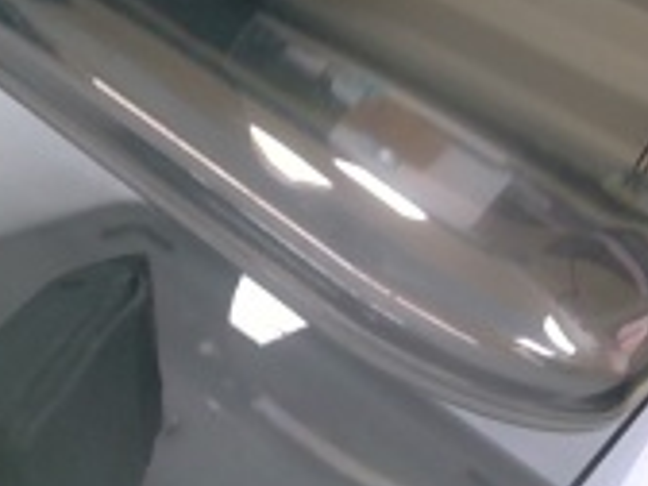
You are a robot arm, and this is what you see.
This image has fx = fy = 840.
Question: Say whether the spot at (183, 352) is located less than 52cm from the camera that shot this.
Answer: Yes

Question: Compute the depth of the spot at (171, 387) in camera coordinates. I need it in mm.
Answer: The camera is 275mm from the spot at (171, 387).

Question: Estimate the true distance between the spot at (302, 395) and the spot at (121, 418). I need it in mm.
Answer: My estimate is 200mm.

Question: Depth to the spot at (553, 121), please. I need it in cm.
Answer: I'd say 149.4cm.

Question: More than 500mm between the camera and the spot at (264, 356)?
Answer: No

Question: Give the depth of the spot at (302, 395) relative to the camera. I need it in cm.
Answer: It's about 28.4cm away.

